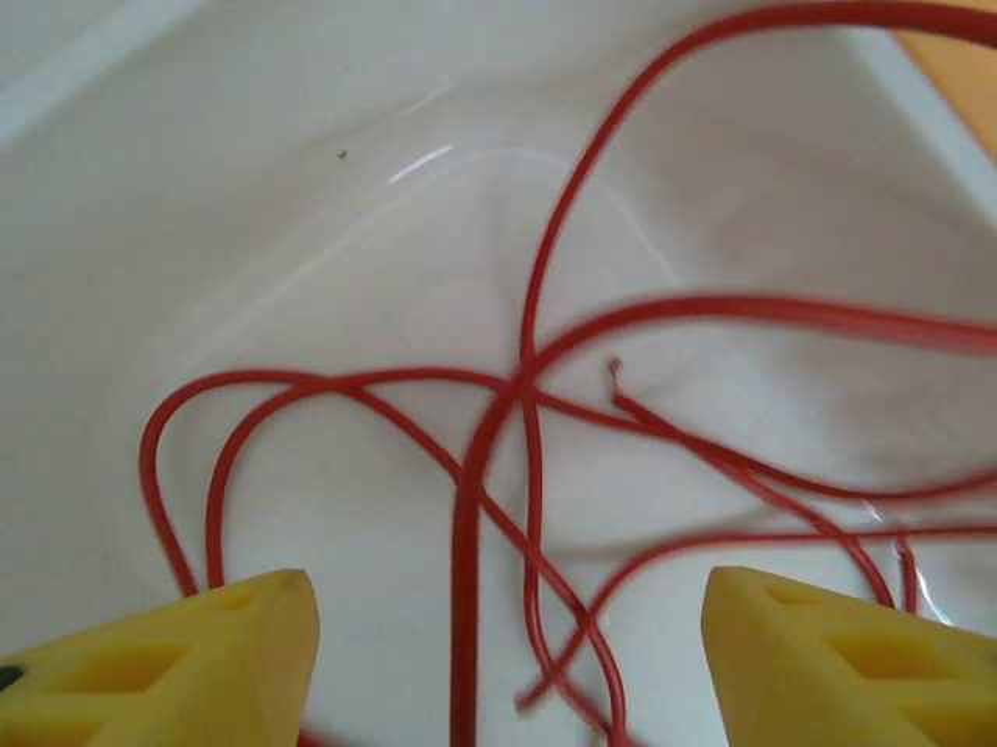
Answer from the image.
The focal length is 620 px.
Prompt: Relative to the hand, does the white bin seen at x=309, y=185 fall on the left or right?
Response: left

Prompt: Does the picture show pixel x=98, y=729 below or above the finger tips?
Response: below

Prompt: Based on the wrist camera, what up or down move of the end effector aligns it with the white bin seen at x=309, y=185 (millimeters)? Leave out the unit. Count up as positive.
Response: 52

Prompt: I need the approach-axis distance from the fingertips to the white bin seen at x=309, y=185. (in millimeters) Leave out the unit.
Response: 59

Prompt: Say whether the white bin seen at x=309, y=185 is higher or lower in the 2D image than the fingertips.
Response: higher

